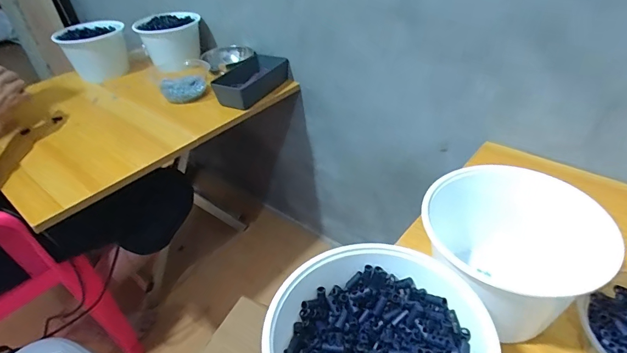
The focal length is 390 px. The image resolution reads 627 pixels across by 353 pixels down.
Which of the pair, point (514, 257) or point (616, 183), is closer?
point (514, 257)

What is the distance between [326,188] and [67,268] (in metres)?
0.62

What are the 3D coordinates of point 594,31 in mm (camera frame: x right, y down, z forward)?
(361, -186, 502)

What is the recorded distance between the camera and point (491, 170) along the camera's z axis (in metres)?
0.42

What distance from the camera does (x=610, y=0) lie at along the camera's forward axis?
1.562 feet

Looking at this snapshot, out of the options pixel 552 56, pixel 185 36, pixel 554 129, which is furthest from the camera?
pixel 185 36

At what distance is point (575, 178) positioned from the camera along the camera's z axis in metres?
0.60

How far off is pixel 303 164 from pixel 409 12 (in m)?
0.53

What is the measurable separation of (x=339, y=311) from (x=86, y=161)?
750 mm

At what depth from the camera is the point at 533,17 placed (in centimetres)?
54.5

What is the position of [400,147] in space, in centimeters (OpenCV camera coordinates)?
(18.2, -6.1, 81.6)

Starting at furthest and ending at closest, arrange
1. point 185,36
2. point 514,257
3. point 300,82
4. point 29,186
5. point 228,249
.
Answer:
point 228,249 → point 185,36 → point 300,82 → point 29,186 → point 514,257

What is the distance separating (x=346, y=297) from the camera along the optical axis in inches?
14.21

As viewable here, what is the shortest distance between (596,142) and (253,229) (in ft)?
3.05

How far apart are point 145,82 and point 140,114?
0.11m

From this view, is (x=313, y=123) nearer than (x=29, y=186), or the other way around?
(x=29, y=186)

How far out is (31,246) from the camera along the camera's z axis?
0.70 metres

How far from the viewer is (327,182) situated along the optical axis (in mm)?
1058

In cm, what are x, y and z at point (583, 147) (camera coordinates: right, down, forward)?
(41.6, -4.4, 59.9)

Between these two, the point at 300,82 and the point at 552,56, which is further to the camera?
the point at 300,82

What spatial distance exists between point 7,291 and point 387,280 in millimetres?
736

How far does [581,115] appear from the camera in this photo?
56.7 cm

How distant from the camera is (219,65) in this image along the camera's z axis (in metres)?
0.92
